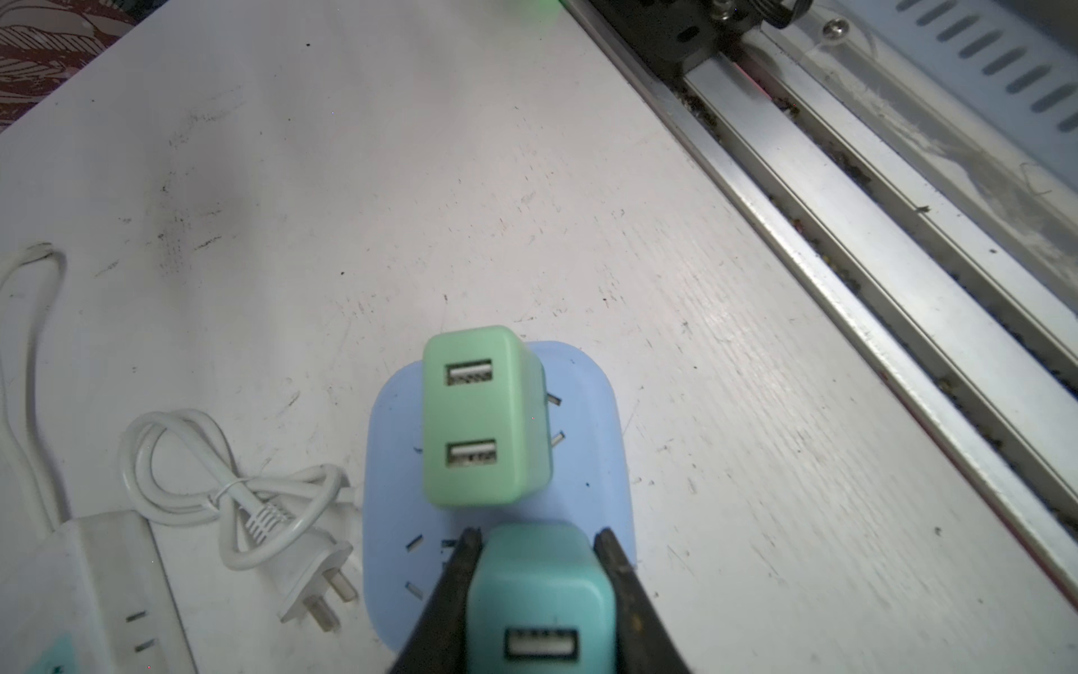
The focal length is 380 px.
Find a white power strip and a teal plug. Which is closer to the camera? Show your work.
White power strip: at (87, 616), depth ≈ 15.8 cm
Teal plug: at (540, 621), depth ≈ 6.4 cm
Compare the depths: 6.4 < 15.8
Answer: teal plug
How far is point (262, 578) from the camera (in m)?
0.176
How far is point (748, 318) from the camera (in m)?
0.155
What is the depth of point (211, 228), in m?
0.244
